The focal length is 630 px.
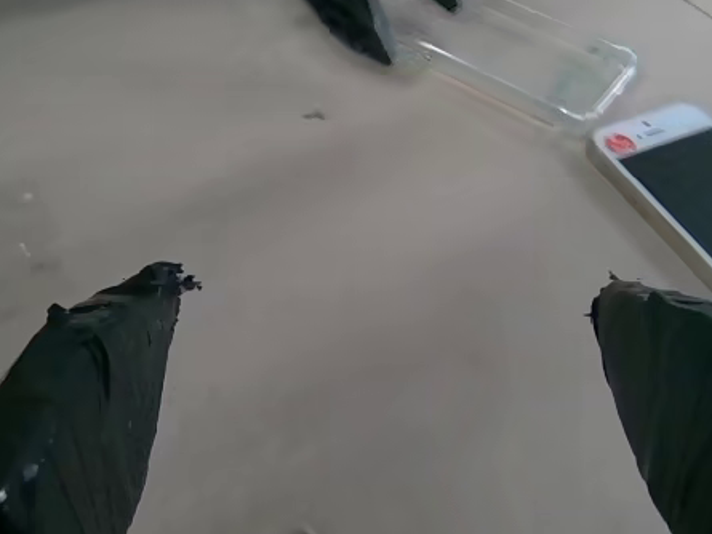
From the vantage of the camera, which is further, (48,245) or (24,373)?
(48,245)

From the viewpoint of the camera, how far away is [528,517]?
0.160 meters

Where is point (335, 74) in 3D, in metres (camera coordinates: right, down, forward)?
(-0.009, -0.080, 0.261)

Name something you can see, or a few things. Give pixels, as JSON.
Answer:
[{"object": "bare tan worktop", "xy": [346, 400]}, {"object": "clear plastic phone case", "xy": [520, 53]}]

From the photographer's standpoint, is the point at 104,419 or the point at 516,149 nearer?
the point at 104,419

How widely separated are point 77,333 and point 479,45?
0.248 m

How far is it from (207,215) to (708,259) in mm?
171

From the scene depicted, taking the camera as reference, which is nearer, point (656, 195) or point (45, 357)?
point (45, 357)

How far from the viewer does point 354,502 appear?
0.161 metres

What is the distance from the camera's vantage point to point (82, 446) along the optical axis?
0.066 m

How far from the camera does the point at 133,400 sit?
80 mm

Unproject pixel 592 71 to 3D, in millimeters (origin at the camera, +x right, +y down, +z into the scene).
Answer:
(101, -84, 273)

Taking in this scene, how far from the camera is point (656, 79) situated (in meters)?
0.271

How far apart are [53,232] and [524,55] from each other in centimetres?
20.6

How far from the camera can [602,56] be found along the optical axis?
279 millimetres

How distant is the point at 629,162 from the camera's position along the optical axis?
24.2 centimetres

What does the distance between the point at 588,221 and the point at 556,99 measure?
0.063 meters

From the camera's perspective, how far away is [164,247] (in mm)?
206
